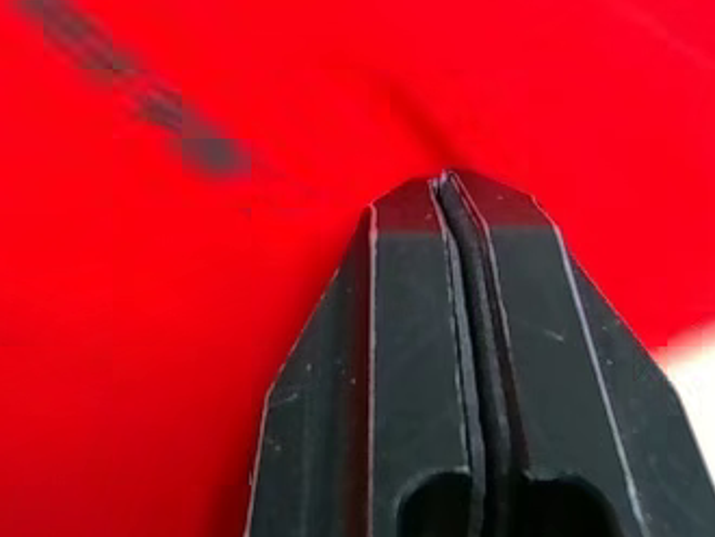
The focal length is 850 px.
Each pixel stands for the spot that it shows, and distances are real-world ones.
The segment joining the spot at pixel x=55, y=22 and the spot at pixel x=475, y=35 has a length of 5 cm.
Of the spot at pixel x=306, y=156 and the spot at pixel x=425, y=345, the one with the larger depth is the spot at pixel x=306, y=156.
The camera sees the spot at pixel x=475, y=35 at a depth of 11 cm.
